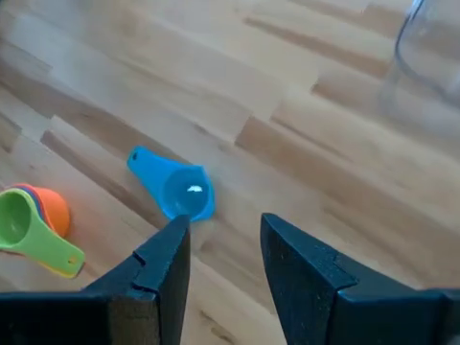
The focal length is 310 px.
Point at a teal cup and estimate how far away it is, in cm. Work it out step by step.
Position in the image: (179, 193)
Endpoints: (162, 212), (178, 162)
Apparent size = √((178 − 162)² + (212 − 162)²) = 52 px
Actual size ≈ 5.8 cm
Distance = focal length × actual size / apparent size = 310 × 5.8 / 52 = 34.6 cm
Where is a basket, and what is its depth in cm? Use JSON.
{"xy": [452, 48], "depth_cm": 30.4}
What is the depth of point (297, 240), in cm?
8.3
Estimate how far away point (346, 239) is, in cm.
31.0
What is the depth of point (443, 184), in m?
0.292
